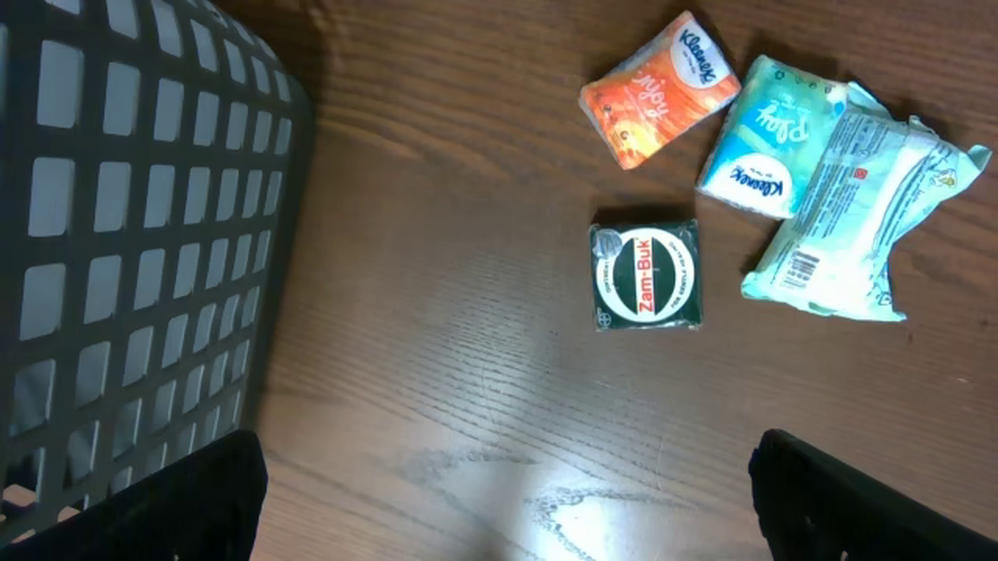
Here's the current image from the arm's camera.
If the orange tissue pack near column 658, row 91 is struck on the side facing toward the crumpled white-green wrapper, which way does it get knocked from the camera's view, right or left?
left

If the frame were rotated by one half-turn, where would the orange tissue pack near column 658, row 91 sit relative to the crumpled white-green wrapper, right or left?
right

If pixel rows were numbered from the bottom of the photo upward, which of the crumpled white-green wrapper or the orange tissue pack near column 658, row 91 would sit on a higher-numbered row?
the orange tissue pack

